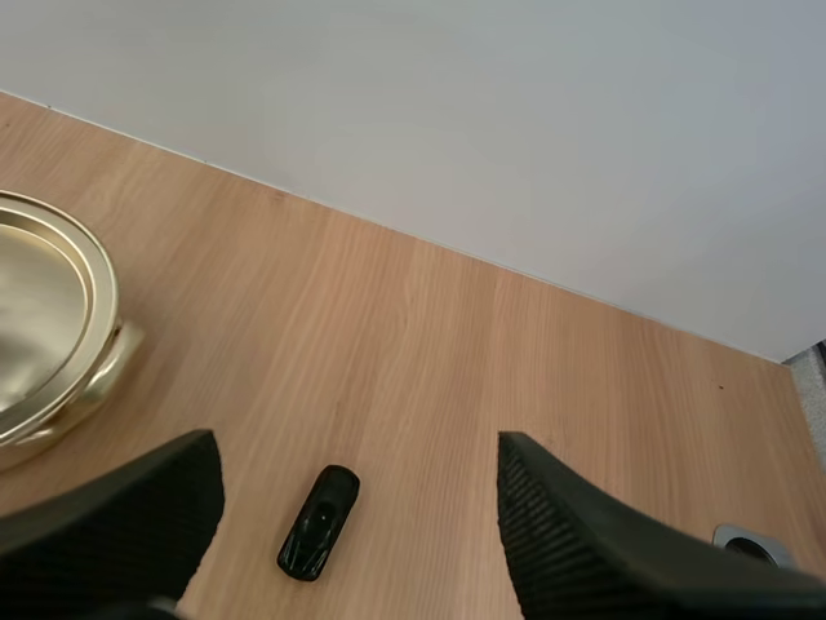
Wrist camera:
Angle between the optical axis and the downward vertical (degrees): 37 degrees
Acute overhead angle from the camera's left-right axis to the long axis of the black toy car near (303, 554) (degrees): 67 degrees
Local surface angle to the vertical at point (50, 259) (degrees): 83 degrees
